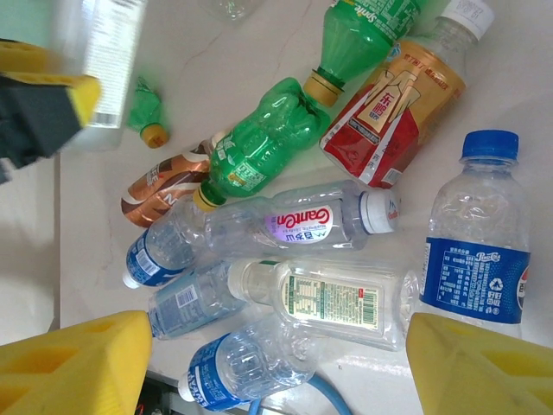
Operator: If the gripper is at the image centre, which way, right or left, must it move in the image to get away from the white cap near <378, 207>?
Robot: left
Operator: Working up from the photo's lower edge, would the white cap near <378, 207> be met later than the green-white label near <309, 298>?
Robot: yes
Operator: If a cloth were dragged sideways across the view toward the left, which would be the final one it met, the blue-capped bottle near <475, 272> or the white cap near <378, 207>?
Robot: the white cap
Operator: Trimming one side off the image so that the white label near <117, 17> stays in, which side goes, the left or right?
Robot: right
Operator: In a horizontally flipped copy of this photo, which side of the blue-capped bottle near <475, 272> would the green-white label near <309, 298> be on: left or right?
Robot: right
